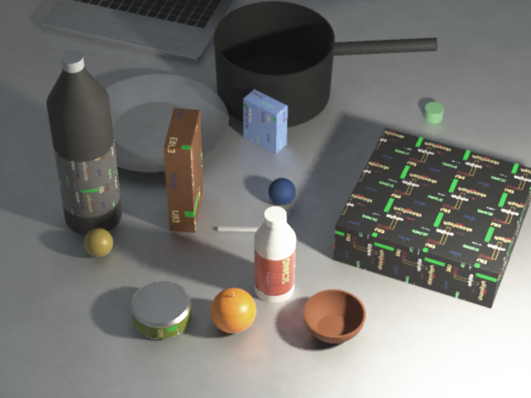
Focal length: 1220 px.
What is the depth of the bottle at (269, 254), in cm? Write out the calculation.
Real size ≈ 5.7 cm
Opposite edges: (254, 254), (294, 254)
Size in the image = 294 - 254 = 40 px
Depth = focal length × real size / size in the image = 1220 × 5.7 / 40 = 173.8 cm
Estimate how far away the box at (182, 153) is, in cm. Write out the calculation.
Real size ≈ 19.2 cm
Opposite edges: (181, 108), (186, 231)
Size in the image = √((186 - 181)² + (231 - 108)²) = 123 px
Depth = focal length × real size / size in the image = 1220 × 19.2 / 123 = 190.4 cm
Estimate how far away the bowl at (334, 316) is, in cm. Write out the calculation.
Real size ≈ 8.6 cm
Opposite edges: (304, 316), (365, 316)
Size in the image = 365 - 304 = 61 px
Depth = focal length × real size / size in the image = 1220 × 8.6 / 61 = 172.0 cm
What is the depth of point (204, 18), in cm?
221.4
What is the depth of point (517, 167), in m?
1.85
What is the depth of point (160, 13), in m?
2.22
